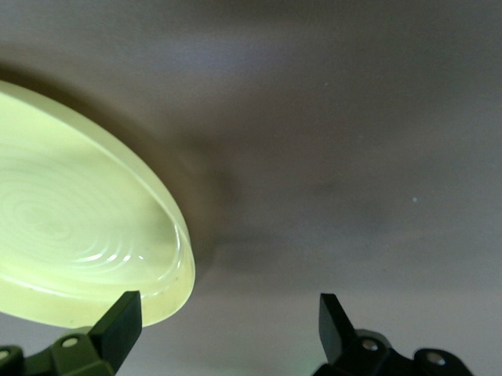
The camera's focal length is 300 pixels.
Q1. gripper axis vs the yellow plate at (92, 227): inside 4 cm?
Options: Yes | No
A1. No

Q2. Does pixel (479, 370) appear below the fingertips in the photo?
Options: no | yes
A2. yes

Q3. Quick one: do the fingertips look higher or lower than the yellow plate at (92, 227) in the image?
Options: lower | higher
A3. lower

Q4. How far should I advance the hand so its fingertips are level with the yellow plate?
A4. 1.4 cm

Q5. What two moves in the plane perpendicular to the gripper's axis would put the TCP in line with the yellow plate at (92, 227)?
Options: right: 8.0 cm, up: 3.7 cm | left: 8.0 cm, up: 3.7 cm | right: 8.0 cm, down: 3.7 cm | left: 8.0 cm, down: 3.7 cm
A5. left: 8.0 cm, up: 3.7 cm

